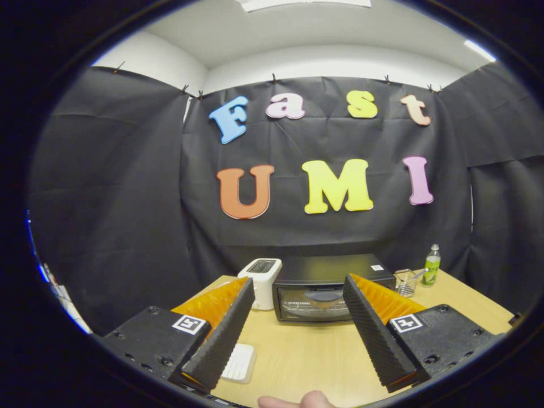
Give the depth of the surface at (204, 209) relative to the camera. I need it in millimeters. A rough figure will do.
About 1002 millimetres from the camera.
the white pop-up toaster seen at (260, 282) vs the black toaster oven seen at (323, 289), which is further away
Farther: the white pop-up toaster
How far off is the green bottle seen at (432, 266) from whoever took this picture? I need it in millimeters. A rough figure will do.
444 millimetres from the camera.
Report the depth value at the surface at (258, 237). I need it in millimeters. A rough figure will do.
That's 923 millimetres.
depth from camera for the surface at (232, 83)
I need it in millimeters. A rough figure will do.
Close to 1120 millimetres.
Please tell me the depth of the surface at (433, 184) as seen from the camera. I need it in millimeters. A rough figure will do.
730 millimetres or so.
Give the depth of the surface at (228, 98) relative to the camera. I need it in millimeters. A rough figure will do.
Its depth is about 1093 millimetres.
